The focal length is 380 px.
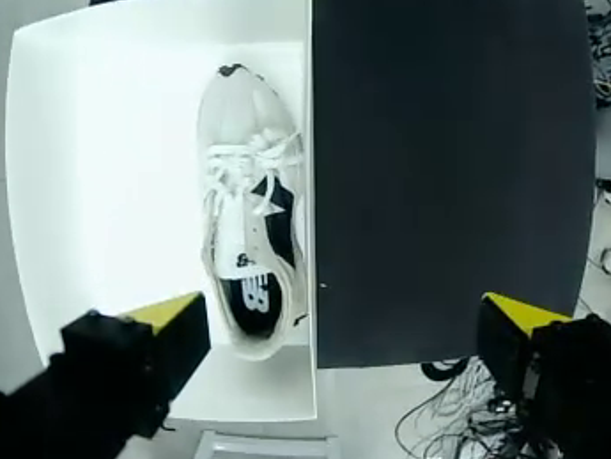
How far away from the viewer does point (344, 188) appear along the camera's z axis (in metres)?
0.416

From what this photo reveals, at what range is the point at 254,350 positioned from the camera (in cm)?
34.1

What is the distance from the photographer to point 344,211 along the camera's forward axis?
0.421 metres

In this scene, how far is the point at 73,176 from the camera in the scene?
407 mm

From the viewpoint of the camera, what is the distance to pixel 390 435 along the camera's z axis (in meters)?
1.375

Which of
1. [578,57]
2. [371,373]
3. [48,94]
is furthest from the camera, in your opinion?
[371,373]

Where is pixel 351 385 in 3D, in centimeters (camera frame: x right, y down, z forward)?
(15.9, 59.8, 132.4)

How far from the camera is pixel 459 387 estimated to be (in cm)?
131.7

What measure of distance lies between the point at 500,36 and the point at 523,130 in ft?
0.407

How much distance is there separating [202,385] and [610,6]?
141.0cm

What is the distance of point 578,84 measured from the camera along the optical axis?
0.379 metres

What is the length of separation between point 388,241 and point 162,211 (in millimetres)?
270

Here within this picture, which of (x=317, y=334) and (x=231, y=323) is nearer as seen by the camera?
(x=231, y=323)

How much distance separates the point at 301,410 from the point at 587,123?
1.646ft

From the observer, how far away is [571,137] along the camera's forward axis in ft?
1.296

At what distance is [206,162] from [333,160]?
0.480 feet

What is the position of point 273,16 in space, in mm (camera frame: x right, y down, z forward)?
(-34, -194, 304)

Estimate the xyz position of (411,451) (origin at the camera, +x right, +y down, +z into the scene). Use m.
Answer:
(0.427, 1.003, 1.394)

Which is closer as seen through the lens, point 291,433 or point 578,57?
point 578,57

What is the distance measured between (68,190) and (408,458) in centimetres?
164.4

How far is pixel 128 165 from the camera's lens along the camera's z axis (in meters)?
0.414

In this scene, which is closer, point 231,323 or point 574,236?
point 231,323

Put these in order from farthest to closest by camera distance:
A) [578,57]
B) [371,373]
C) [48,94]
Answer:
[371,373] → [578,57] → [48,94]
